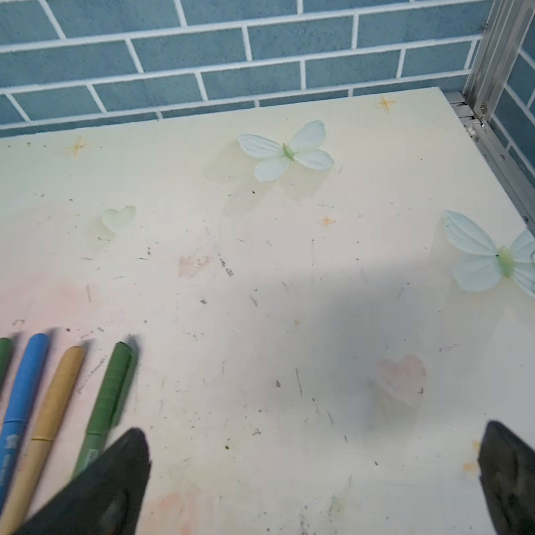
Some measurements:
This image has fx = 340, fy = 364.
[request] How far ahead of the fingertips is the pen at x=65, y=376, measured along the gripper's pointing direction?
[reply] 11.6 centimetres
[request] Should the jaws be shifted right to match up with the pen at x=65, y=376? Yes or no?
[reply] No
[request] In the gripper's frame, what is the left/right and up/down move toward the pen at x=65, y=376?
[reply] 17.6 centimetres left, then 10.0 centimetres down
